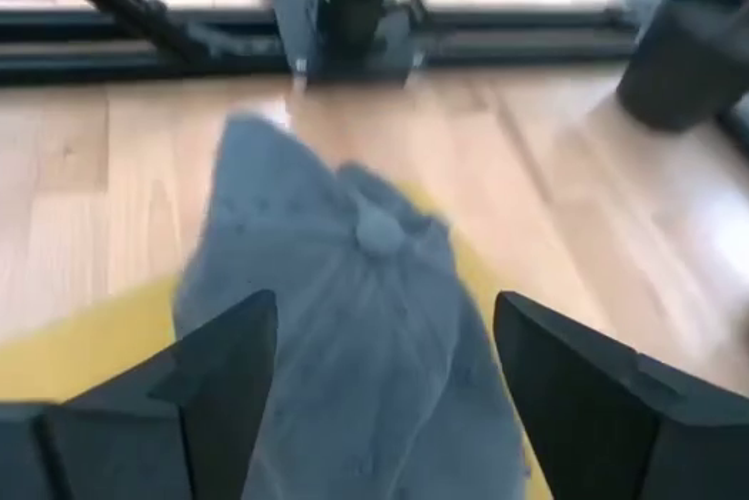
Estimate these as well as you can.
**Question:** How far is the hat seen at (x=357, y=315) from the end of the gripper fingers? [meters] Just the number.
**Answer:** 0.041

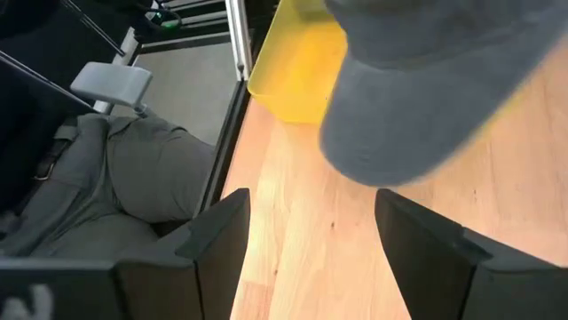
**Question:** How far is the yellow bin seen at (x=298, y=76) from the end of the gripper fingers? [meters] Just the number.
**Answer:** 0.317

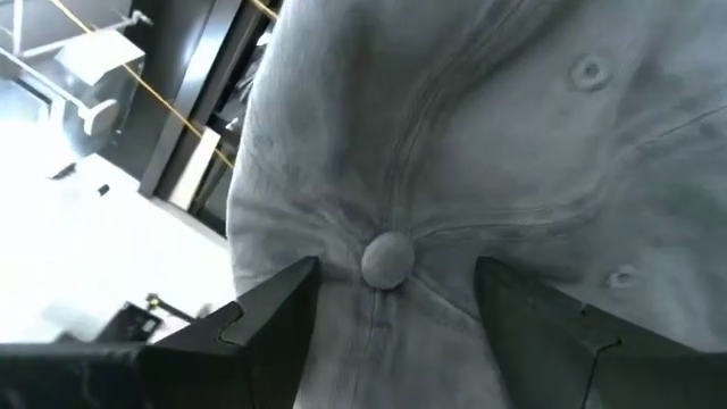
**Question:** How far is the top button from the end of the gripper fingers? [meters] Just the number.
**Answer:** 0.010

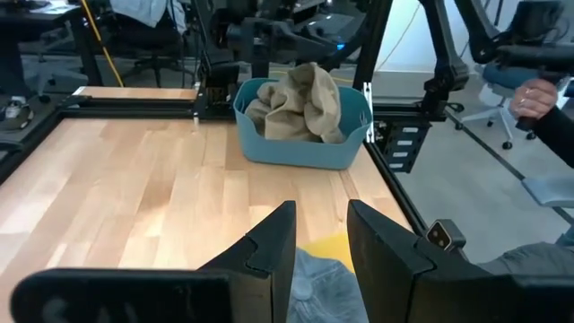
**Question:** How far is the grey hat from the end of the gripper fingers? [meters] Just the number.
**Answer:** 0.117

